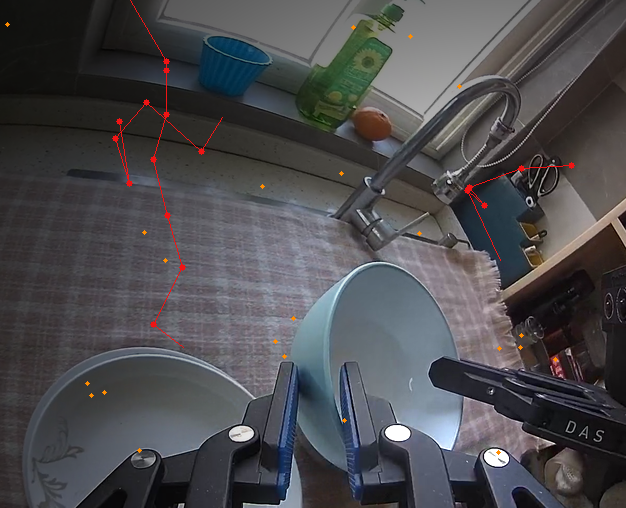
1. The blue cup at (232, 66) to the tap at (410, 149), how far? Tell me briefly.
About 27 cm, straight-line.
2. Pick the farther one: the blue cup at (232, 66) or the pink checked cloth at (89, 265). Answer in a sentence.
The blue cup is the more distant one.
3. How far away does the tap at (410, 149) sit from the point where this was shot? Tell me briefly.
Close to 39 cm.
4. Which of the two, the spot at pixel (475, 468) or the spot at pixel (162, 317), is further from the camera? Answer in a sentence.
The spot at pixel (162, 317) is farther.
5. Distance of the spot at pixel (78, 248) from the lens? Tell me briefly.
Close to 25 cm.
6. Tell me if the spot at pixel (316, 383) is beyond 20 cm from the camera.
No
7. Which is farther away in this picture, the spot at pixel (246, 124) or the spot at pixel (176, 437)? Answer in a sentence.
The spot at pixel (246, 124) is deeper.
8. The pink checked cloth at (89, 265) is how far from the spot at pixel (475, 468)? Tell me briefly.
About 31 cm, straight-line.
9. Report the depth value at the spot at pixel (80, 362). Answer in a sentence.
It's roughly 19 cm from the lens.
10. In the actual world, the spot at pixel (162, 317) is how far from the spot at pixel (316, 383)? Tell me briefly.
roughly 20 cm
